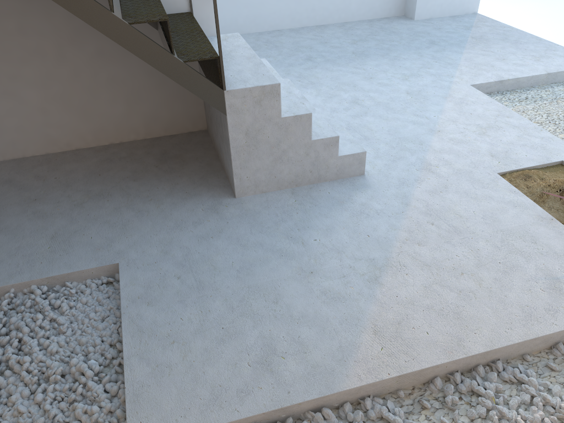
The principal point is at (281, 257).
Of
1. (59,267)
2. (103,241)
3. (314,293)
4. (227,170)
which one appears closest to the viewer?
(314,293)

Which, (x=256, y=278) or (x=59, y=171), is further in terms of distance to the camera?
(x=59, y=171)

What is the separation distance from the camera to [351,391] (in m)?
2.09

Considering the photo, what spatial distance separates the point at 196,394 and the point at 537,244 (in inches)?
81.5

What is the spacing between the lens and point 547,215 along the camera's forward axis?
300 cm

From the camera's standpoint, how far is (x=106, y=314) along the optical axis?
258 centimetres

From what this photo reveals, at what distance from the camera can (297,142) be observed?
3.14m

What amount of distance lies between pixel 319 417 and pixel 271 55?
4.65 meters

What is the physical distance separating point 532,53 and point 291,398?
513 cm

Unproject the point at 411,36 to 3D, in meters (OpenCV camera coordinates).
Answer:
(1.59, -2.72, 6.00)

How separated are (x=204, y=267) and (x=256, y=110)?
39.7 inches

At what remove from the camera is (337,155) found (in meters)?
3.29

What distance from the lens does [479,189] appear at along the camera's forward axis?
3.26 metres

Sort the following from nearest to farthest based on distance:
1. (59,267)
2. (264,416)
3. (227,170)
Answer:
(264,416)
(59,267)
(227,170)

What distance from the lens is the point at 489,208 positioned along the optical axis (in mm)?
3078

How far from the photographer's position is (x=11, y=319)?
8.26ft

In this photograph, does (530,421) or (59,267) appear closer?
(530,421)

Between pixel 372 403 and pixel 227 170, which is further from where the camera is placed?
pixel 227 170

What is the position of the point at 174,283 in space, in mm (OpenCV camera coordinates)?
(-579, 143, 2626)

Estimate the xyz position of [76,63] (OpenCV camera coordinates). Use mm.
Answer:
(-1492, -1414, 3536)

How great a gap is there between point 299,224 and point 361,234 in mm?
387

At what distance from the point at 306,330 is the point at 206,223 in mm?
1087

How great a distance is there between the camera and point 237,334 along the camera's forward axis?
7.66 ft
